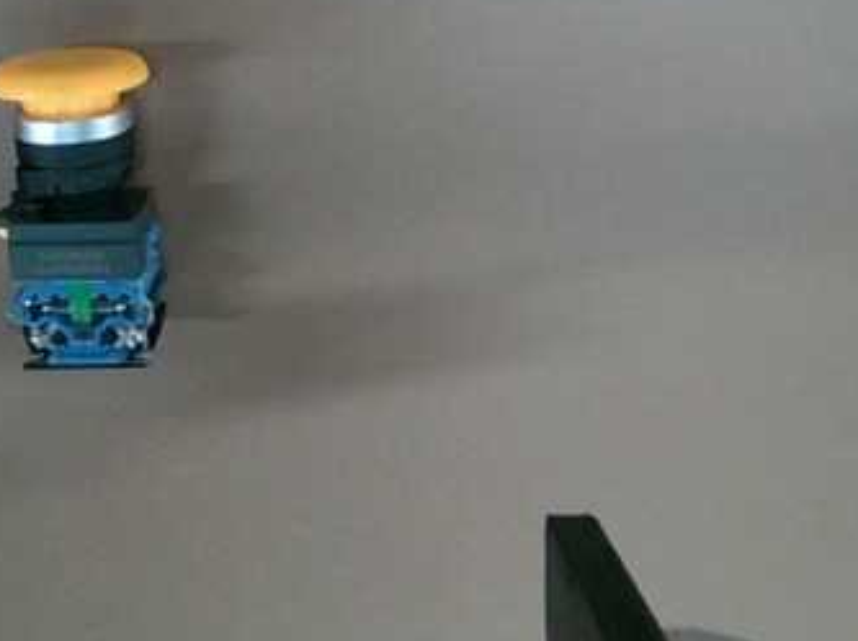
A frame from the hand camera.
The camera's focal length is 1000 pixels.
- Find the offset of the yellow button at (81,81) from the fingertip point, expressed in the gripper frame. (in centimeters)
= 4.5 to the left; 7.3 up; 8.3 forward
